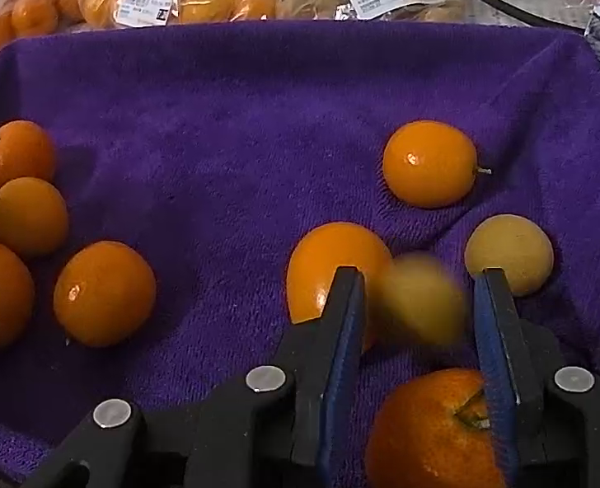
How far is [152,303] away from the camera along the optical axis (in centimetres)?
16.4

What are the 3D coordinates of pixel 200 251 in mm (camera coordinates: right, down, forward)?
(-37, 4, 185)

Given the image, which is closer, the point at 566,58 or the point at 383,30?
the point at 566,58

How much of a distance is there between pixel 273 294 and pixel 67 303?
0.07m

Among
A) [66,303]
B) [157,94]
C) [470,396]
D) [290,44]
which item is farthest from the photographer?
[157,94]

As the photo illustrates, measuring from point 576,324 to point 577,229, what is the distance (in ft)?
0.11

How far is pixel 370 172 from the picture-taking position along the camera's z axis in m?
0.20

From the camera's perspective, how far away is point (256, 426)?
0.254ft

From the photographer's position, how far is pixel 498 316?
9.7cm

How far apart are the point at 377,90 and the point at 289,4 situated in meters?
0.10

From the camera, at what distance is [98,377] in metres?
0.16

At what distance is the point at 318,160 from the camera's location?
0.20 meters

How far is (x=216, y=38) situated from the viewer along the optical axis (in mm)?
236

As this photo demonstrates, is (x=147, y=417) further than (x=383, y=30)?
No

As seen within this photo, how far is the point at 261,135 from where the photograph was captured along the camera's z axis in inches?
8.75

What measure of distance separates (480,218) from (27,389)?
17.5cm

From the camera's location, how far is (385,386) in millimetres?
143

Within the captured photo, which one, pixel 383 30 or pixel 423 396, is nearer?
pixel 423 396

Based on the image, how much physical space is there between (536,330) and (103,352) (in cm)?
13.7

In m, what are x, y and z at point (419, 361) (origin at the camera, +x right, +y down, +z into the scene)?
(0.034, 0.035, 0.145)

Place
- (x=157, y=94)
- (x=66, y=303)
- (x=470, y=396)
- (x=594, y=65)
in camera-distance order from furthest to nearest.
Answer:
1. (x=157, y=94)
2. (x=594, y=65)
3. (x=66, y=303)
4. (x=470, y=396)

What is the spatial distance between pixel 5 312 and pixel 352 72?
18.0cm

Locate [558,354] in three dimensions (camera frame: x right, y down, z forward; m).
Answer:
(0.048, 0.023, 0.087)
